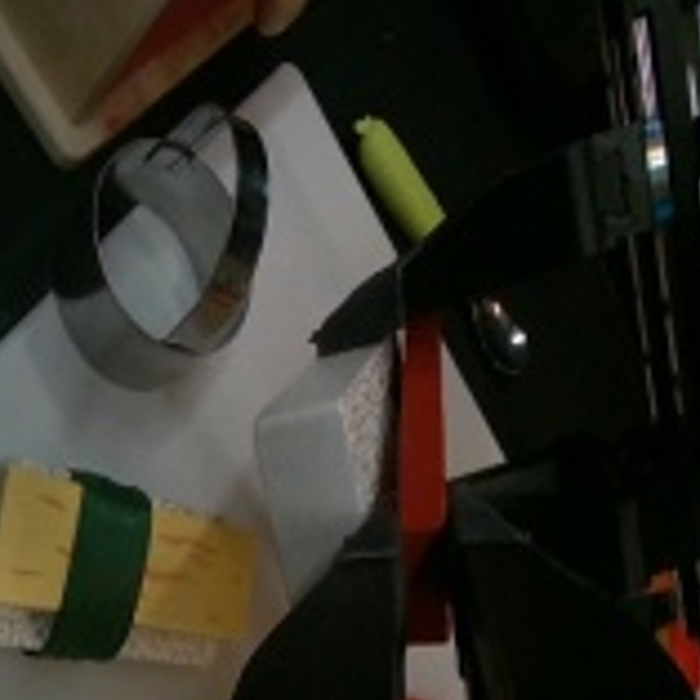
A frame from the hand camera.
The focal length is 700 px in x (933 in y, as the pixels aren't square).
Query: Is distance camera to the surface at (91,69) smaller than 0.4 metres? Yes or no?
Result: Yes
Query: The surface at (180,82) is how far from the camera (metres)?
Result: Roughly 0.301 metres
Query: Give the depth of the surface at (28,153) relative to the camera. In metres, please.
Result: Roughly 0.247 metres
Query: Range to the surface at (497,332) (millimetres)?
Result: Roughly 407 millimetres
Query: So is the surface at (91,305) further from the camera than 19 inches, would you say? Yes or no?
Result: No
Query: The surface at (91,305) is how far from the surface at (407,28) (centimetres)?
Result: Roughly 26.8 centimetres
